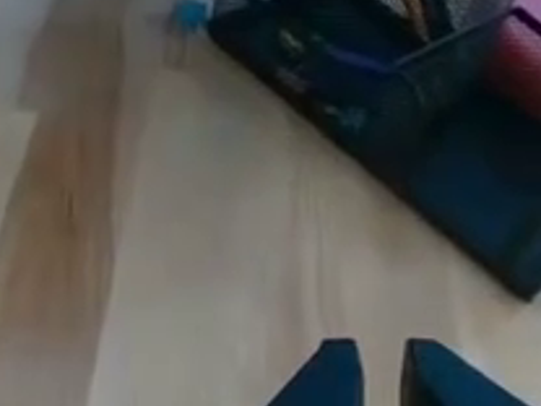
If I'm looking through this camera, how far away is the point at (x=277, y=115)?
A) 59.4cm B) 39.4cm
Answer: B) 39.4cm
What's the depth to the point at (x=524, y=186)?
A) 9.8cm B) 38.9cm C) 24.6cm D) 15.5cm
Answer: B) 38.9cm
How much distance separates the camera from the point at (x=243, y=368)?
A) 124.1cm B) 29.6cm C) 60.6cm
Answer: B) 29.6cm
